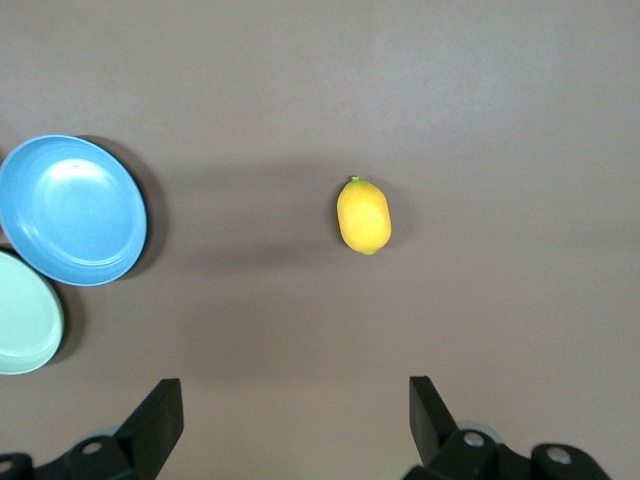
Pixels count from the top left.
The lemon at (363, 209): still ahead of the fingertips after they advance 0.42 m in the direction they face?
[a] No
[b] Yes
a
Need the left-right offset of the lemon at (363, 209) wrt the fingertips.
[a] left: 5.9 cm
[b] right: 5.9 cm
b
